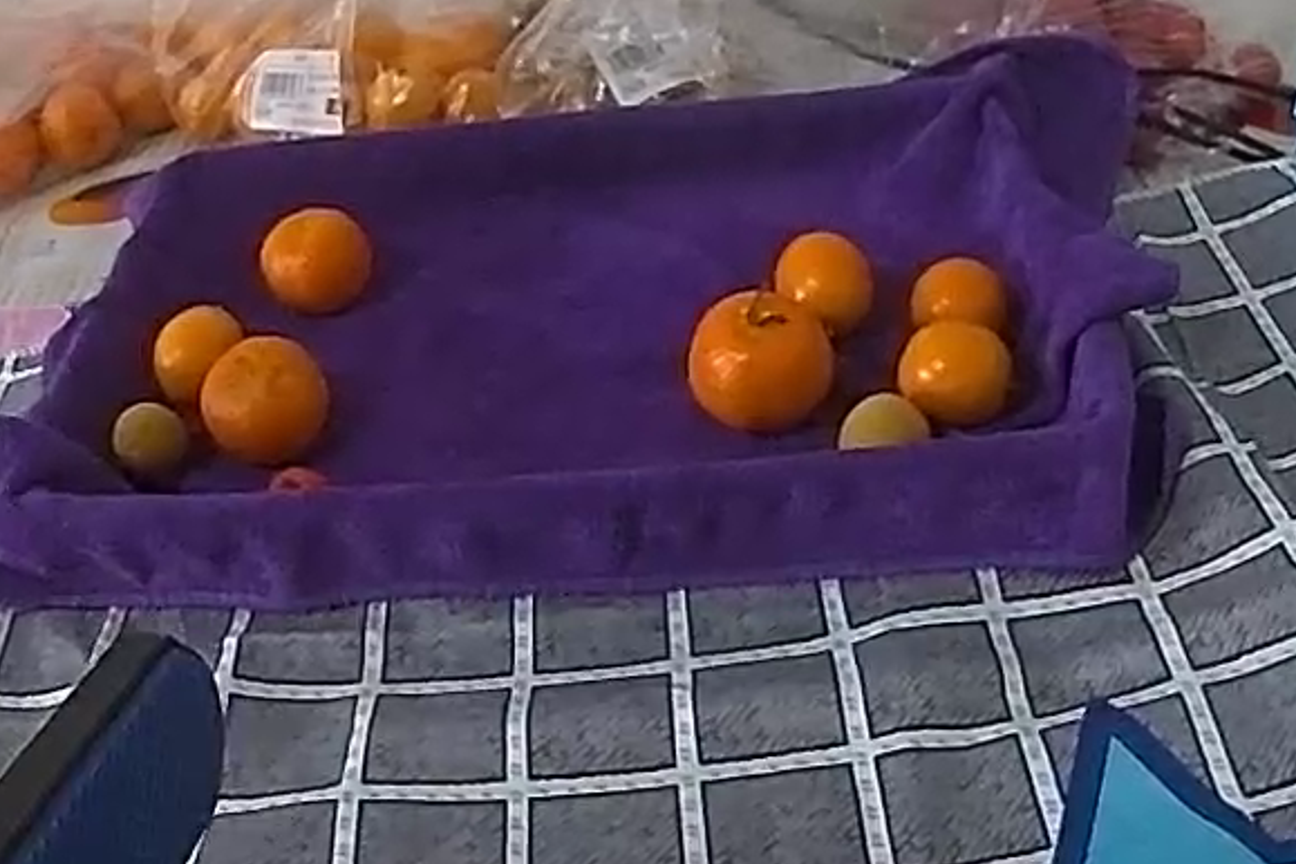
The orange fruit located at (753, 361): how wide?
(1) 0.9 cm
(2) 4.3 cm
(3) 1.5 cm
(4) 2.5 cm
(2)

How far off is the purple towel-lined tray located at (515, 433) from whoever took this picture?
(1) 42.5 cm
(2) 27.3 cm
(1)

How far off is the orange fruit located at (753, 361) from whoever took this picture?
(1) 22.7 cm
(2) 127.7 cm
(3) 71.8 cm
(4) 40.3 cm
(4)

